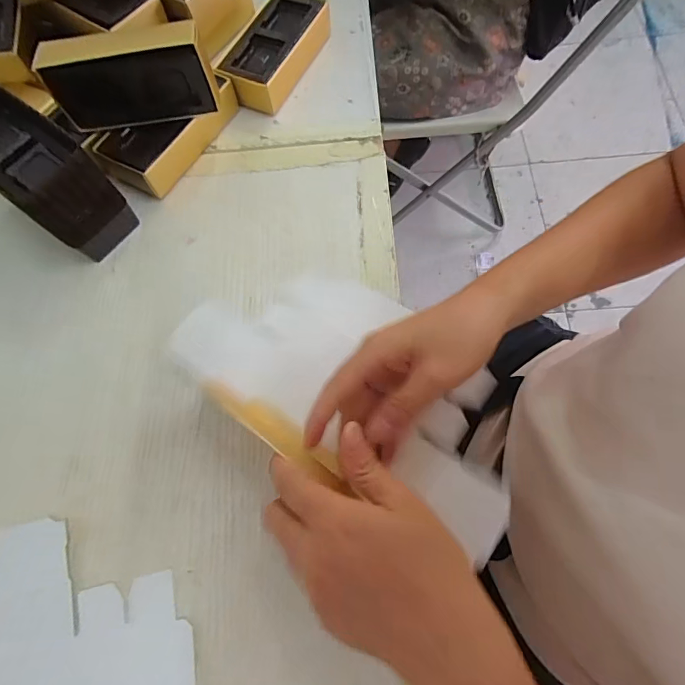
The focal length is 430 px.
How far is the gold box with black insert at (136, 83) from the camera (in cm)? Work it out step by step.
Opposite edges: (47, 90), (210, 65)
Physical size ~ 12.5 cm
Size in the image = sqrt((210 - 47)**2 + (90 - 65)**2) = 165 px
Depth = focal length * physical size / size in the image = 430 * 12.5 / 165 = 32.6 cm
